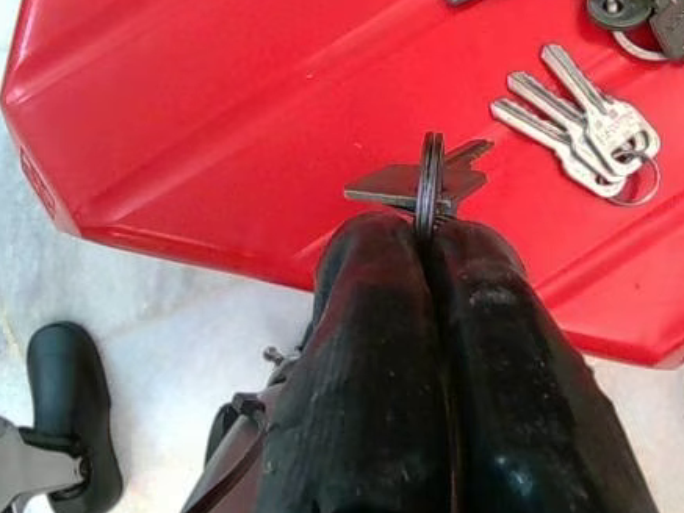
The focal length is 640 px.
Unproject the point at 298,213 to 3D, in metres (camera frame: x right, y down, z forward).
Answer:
(-0.013, -0.014, 0.199)

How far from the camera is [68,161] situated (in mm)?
206

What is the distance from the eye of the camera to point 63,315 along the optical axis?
650 mm

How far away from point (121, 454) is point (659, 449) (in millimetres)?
547

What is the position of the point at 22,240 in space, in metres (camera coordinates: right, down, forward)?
(-0.318, -0.017, 0.647)

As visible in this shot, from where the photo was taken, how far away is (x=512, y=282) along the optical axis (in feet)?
0.233

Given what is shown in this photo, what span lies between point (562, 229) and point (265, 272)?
0.094m

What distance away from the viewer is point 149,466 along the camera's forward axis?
2.163 feet

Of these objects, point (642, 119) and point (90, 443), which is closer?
point (642, 119)

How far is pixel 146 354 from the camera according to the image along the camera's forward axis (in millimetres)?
649

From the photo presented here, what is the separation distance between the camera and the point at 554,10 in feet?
0.606

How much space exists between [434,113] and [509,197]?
0.115 feet

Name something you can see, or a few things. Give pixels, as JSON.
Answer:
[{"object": "key ring", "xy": [429, 177]}]

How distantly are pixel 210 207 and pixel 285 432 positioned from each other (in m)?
0.150

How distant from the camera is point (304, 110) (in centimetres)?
19.6

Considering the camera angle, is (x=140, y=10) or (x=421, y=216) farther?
(x=140, y=10)

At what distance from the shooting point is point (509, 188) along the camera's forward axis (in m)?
0.191

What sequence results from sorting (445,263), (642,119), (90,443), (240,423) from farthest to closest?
(90,443) → (240,423) → (642,119) → (445,263)
